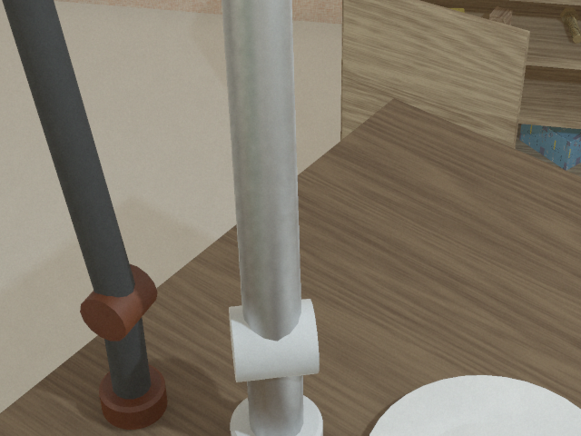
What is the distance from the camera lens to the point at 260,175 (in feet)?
3.307

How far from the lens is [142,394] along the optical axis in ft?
4.103

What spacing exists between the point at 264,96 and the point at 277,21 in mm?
65

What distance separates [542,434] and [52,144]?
57.9cm

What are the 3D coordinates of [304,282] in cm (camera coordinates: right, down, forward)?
(1.7, 7.7, 142.7)

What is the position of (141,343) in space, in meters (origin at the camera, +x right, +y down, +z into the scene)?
(-0.150, 0.126, 1.209)

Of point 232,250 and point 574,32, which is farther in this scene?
point 574,32

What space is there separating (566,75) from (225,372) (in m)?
1.478

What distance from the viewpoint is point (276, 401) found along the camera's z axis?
116.1cm

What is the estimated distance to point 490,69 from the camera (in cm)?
224.4

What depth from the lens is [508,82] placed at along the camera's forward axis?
2239 mm

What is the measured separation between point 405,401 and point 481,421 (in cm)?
8.2

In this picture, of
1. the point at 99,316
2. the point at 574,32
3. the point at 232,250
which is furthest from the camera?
the point at 574,32

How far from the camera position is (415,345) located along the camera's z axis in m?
1.347

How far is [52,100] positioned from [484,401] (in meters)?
0.558

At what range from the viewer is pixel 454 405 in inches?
49.84

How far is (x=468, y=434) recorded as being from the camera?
4.082 feet

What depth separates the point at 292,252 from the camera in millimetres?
1067

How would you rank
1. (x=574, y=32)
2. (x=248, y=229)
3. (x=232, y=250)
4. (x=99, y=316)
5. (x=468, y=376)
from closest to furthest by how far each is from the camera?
(x=248, y=229)
(x=99, y=316)
(x=468, y=376)
(x=232, y=250)
(x=574, y=32)

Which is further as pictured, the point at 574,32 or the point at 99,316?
the point at 574,32

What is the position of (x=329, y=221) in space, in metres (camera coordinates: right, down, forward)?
(0.048, 0.004, 1.511)

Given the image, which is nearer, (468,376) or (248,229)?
(248,229)

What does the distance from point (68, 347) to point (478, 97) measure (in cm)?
101.9
